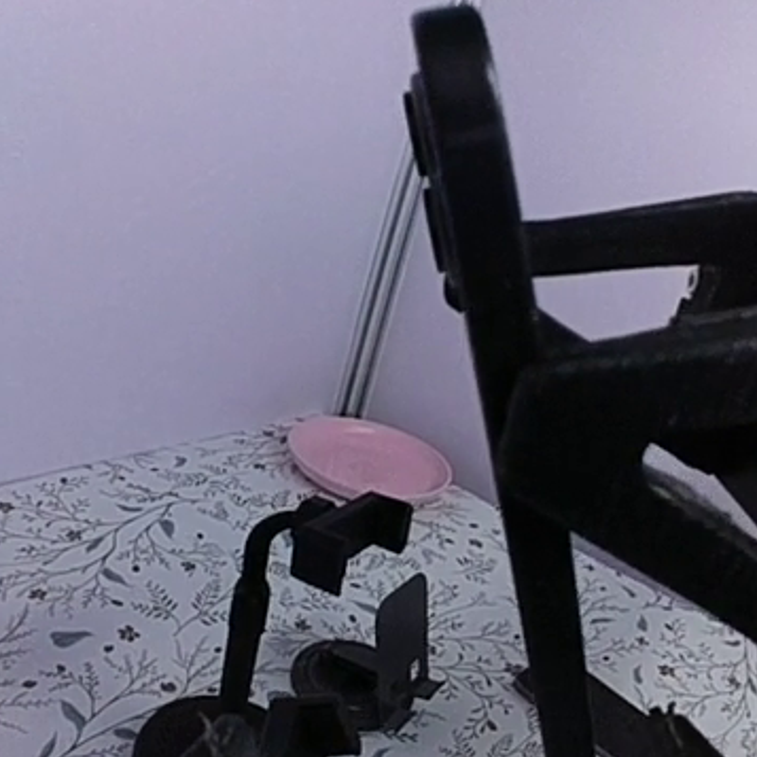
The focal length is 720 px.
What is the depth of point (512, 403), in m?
0.076
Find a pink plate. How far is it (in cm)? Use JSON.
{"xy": [350, 459], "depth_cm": 86.5}
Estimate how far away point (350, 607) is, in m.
0.599
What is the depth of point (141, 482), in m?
0.676
